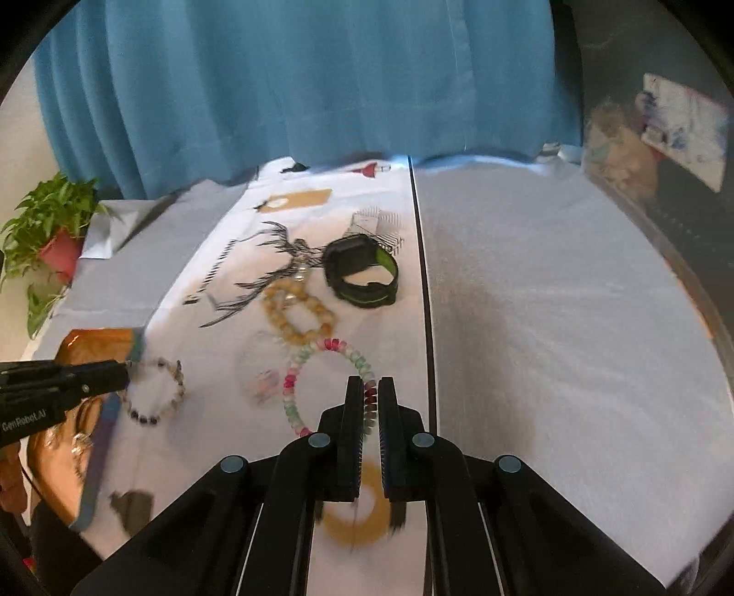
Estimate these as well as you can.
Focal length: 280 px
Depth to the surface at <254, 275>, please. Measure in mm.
Roughly 288 millimetres.
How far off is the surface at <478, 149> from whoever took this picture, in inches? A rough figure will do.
I'd estimate 16 inches.
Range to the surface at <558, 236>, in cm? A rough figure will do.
Looks like 27 centimetres.
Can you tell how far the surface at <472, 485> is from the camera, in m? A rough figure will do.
0.05 metres.
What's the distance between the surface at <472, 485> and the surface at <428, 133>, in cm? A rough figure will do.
Estimated: 46 centimetres.
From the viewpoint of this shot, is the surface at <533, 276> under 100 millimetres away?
no
